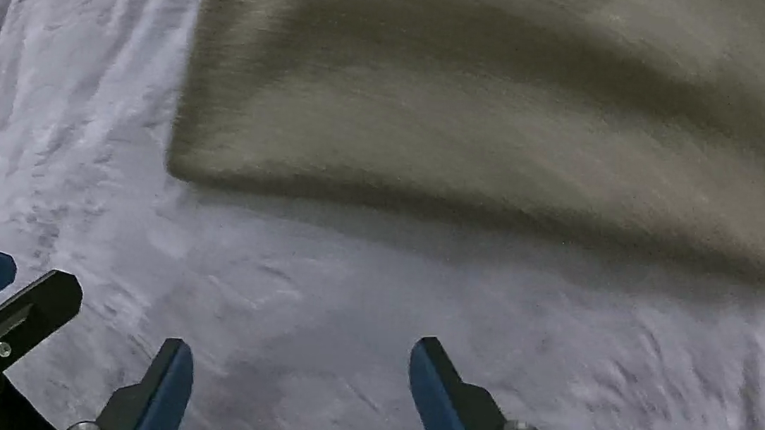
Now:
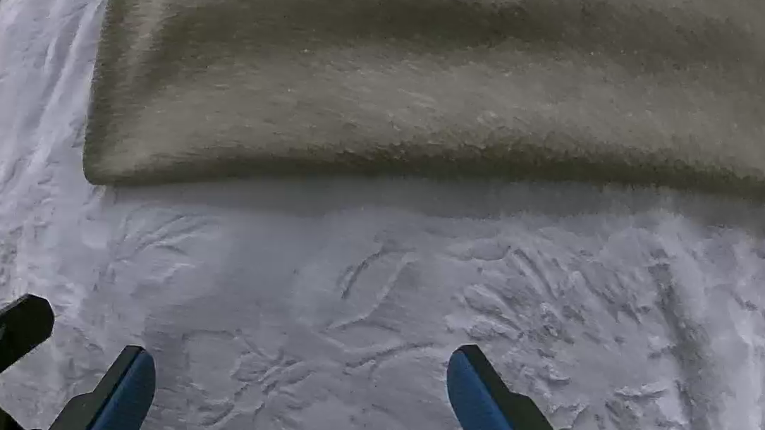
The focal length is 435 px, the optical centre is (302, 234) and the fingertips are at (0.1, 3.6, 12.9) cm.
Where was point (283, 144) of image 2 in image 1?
[441, 183]
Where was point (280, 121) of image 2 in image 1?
[437, 154]
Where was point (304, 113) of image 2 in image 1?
[467, 150]
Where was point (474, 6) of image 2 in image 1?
[654, 73]
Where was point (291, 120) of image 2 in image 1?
[451, 156]
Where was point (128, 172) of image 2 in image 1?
[228, 174]
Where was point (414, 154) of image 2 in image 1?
[581, 222]
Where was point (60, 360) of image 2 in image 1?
[106, 367]
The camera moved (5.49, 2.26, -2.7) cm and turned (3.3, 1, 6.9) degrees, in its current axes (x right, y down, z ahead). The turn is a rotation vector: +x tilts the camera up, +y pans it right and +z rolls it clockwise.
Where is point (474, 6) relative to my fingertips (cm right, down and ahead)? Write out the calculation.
Match in image 1: (654, 73)
Lens distortion: too large to triangulate
Depth by eye ≈ 13.6 cm
Right of the camera ≈ 6.4 cm
Down from the camera ≈ -8.5 cm
From the fingertips = (right, down, depth) − fingertips = (6.4, -8.5, 13.6) − (0.1, 3.6, 12.9) = (6.3, -12.1, 0.7) cm
Between the fingers? no
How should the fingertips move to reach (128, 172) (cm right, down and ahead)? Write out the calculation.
Match in image 1: (228, 174)
Lens distortion: too large to triangulate
Depth by eye ≈ 22.9 cm
Right of the camera ≈ -9.7 cm
Down from the camera ≈ -3.5 cm
From the fingertips = (right, down, depth) − fingertips = (-9.7, -3.5, 22.9) − (0.1, 3.6, 12.9) = (-9.8, -7.1, 10.0) cm
Between the fingers? no
